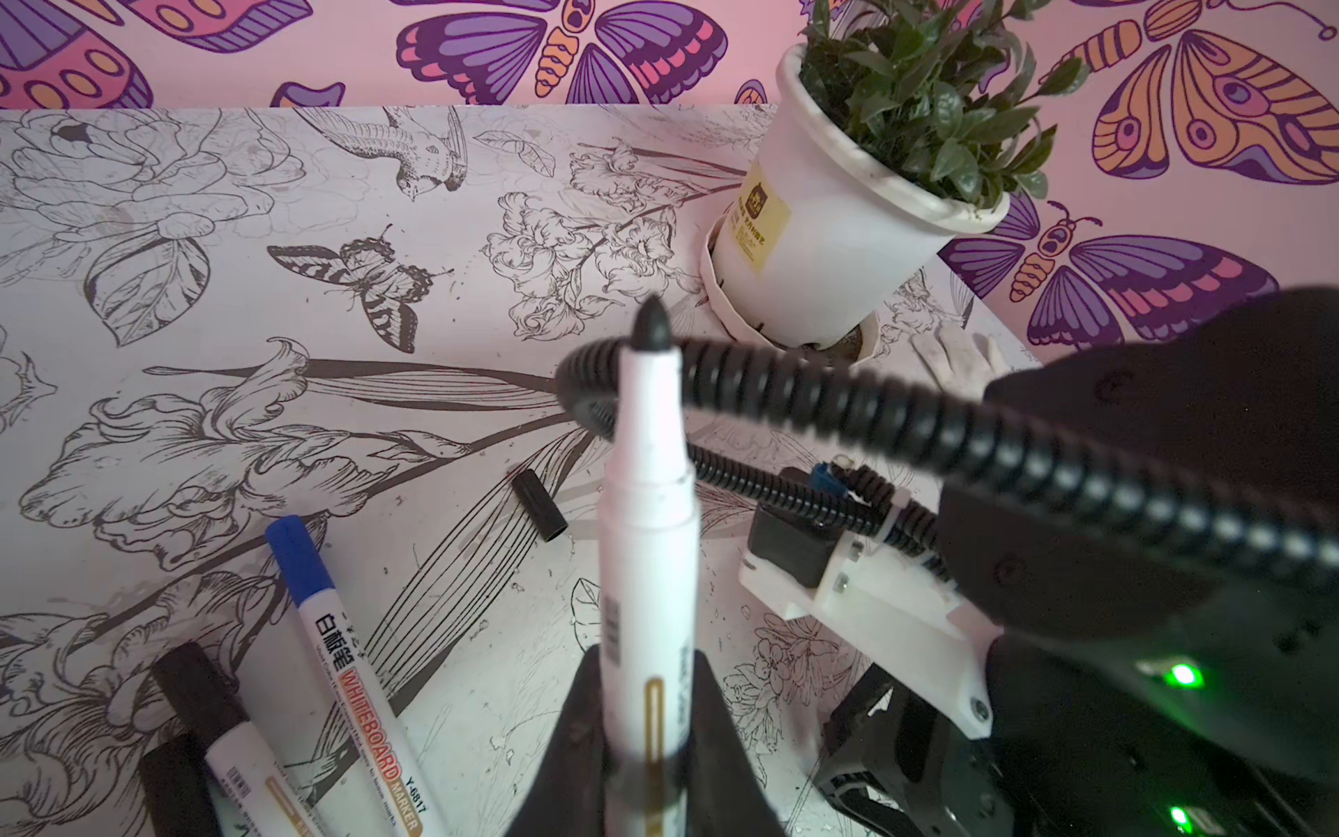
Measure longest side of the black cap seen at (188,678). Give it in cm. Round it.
3
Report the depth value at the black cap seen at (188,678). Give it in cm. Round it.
16
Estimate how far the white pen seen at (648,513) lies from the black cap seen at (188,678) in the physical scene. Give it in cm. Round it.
21
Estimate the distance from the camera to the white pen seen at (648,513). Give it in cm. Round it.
6
